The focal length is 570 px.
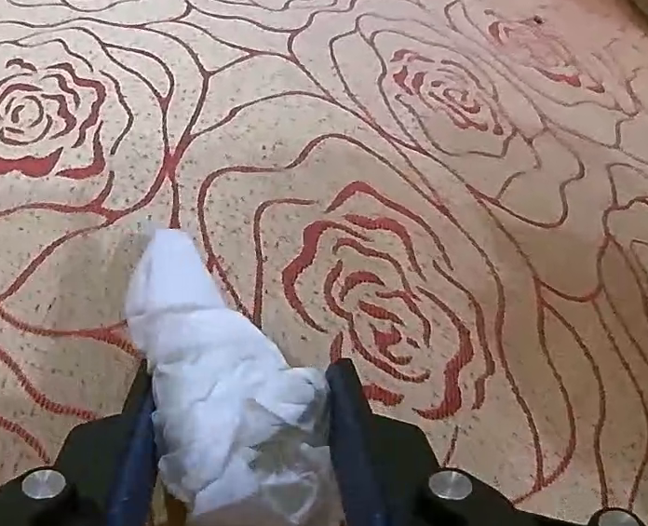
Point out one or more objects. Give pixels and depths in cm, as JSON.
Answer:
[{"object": "tablecloth", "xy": [73, 104], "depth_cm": 19.2}]

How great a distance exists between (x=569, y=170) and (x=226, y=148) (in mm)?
139

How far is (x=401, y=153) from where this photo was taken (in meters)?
0.21

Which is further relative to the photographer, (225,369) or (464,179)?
(464,179)

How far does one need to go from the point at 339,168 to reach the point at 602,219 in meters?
0.11

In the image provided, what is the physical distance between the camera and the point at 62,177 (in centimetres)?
16.9

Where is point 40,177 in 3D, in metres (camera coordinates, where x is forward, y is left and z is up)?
(0.167, 0.090, 0.027)

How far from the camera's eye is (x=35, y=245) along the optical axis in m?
0.15

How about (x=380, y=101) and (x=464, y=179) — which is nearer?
(x=464, y=179)

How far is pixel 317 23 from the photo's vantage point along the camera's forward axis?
0.849 feet

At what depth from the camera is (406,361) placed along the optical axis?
153 mm

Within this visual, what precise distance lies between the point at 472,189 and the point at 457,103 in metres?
0.05

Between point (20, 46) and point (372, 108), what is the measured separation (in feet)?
0.50

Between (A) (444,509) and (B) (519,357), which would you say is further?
(B) (519,357)

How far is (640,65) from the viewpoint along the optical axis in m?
0.32

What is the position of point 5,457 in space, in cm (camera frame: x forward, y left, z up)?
(11.3, 7.2, -4.6)

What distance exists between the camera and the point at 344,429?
0.10m

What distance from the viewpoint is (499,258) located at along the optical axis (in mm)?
183
